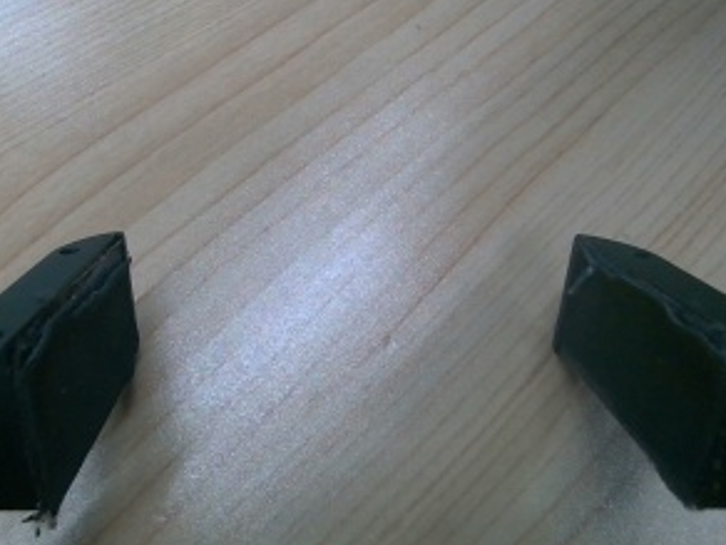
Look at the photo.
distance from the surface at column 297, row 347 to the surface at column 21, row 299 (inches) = 2.0
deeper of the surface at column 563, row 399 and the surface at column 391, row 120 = surface at column 391, row 120
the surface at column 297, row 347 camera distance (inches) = 4.1
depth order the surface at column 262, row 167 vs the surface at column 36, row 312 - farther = surface at column 262, row 167
